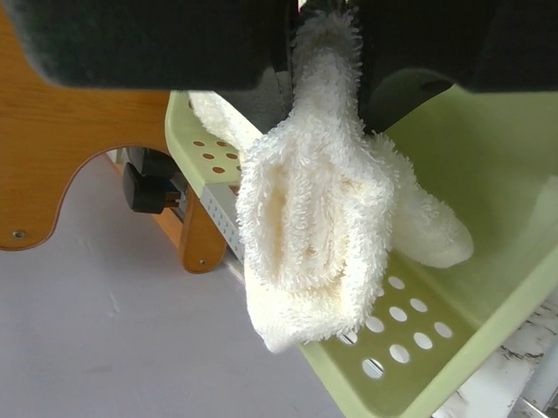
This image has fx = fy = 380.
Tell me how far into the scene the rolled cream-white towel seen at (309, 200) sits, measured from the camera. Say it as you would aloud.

ten centimetres

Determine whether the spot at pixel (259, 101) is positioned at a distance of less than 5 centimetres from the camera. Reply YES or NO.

NO

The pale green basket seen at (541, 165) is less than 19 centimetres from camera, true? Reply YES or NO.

YES

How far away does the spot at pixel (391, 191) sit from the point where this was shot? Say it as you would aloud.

ten centimetres

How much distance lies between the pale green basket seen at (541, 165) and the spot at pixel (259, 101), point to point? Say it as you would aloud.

thirteen centimetres

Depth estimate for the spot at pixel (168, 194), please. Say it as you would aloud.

thirty-two centimetres

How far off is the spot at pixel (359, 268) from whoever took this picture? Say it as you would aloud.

eleven centimetres

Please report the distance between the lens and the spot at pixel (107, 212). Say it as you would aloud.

thirty-nine centimetres

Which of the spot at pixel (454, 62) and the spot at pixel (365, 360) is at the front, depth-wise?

the spot at pixel (454, 62)

